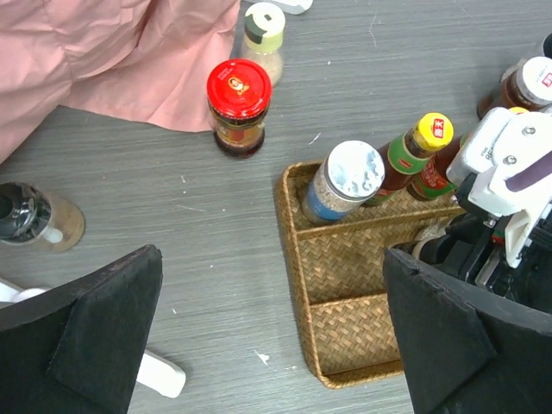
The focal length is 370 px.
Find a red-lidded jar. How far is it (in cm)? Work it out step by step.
Location: (238, 82)
Edges: (210, 108), (267, 108)
Apparent size = 267 − 210 = 57 px
Actual size ≈ 5.8 cm
Depth = focal length × actual size / apparent size = 370 × 5.8 / 57 = 37.6 cm
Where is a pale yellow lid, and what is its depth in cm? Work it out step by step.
Location: (255, 40)
Edges: (244, 27), (284, 27)
Apparent size = 284 − 244 = 40 px
Actual size ≈ 4.6 cm
Depth = focal length × actual size / apparent size = 370 × 4.6 / 40 = 42.5 cm
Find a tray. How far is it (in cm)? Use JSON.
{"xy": [335, 254], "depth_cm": 48.4}
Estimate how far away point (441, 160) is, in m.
0.42
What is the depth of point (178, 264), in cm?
46.5
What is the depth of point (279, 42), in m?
0.45
